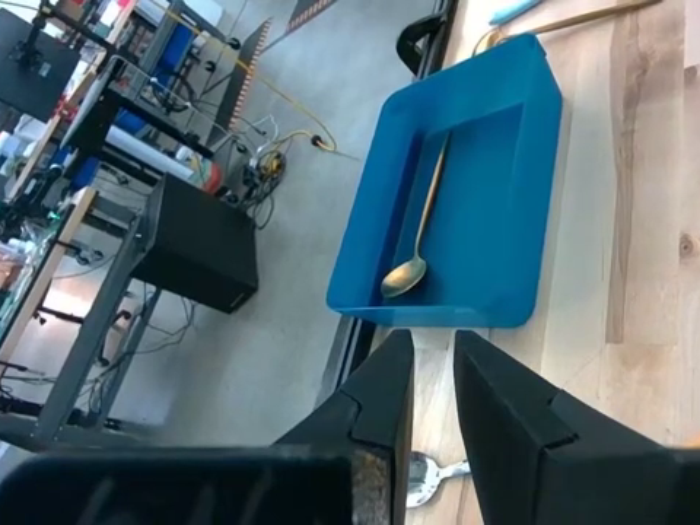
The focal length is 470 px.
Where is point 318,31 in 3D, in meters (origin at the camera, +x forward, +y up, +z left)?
(3.442, 1.669, 0.221)

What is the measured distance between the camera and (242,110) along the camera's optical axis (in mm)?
3944

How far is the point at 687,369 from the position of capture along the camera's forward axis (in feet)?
0.86

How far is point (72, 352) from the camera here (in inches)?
99.28

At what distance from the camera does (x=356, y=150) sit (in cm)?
238.3

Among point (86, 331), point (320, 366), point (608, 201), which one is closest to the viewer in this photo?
point (608, 201)

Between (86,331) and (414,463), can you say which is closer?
(414,463)

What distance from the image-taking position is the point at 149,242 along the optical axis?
7.438 feet

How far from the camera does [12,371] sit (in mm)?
2913

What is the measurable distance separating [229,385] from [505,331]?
7.173ft

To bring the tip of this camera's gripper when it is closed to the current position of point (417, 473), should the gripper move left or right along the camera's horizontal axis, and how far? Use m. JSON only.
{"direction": "right", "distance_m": 0.032}

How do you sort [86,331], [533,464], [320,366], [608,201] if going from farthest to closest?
[86,331]
[320,366]
[608,201]
[533,464]

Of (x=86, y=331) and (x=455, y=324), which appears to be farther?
(x=86, y=331)

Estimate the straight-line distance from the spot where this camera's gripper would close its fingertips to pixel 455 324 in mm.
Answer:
282

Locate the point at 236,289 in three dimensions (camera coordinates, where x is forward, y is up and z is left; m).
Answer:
(2.498, -0.140, 0.578)

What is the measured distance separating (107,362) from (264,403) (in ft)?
5.80

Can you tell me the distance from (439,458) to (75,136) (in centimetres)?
318.4

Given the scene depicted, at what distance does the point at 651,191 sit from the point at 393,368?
12.91 inches

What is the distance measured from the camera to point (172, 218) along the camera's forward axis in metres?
2.41

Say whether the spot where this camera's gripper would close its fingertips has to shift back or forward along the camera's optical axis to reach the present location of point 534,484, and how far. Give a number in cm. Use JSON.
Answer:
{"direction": "back", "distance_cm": 4.8}

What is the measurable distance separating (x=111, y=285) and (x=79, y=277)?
1380 millimetres

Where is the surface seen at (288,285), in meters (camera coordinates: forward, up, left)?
(2.340, -0.111, 0.297)

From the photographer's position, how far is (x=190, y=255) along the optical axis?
2326 mm

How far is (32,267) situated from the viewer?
8.326ft

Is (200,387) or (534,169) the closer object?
(534,169)

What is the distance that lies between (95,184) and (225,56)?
2.04 meters

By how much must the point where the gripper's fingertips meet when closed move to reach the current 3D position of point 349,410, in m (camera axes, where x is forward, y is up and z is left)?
(-0.041, -0.001, 0.020)
